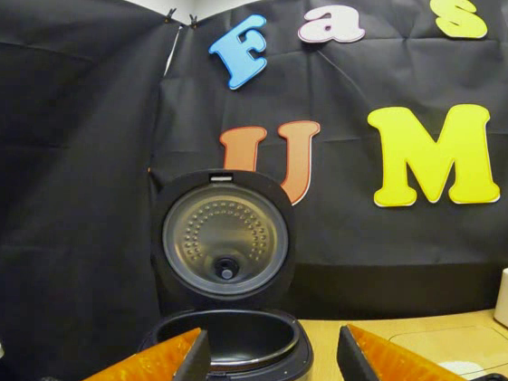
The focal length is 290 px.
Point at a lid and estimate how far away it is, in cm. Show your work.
Location: (222, 236)
Edge pixels: (153, 239), (291, 237)
Span in pixels = √((291 − 153)² + (239 − 237)²) = 138 px
Physical span ≈ 21.1 cm
Distance = focal length × physical span / span in pixels = 290 × 21.1 / 138 = 44.3 cm
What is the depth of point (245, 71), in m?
0.854
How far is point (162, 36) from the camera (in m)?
0.936
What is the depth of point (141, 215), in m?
0.876
